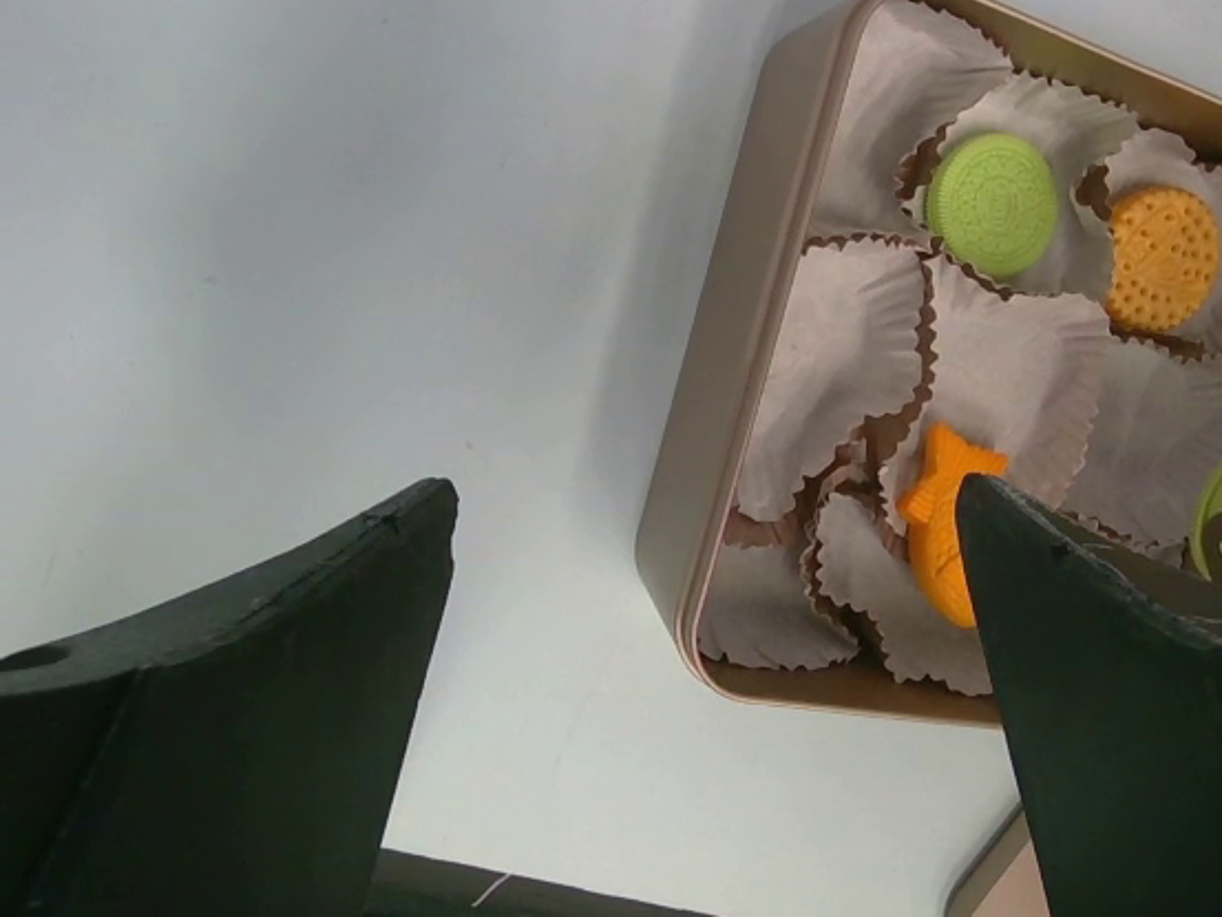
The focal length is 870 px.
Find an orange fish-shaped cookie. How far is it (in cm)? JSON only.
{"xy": [951, 458], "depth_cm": 26.9}
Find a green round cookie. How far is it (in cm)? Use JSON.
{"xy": [995, 188], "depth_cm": 26.3}
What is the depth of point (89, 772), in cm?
6.3
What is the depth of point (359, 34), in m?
0.215
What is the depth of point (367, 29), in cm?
21.5
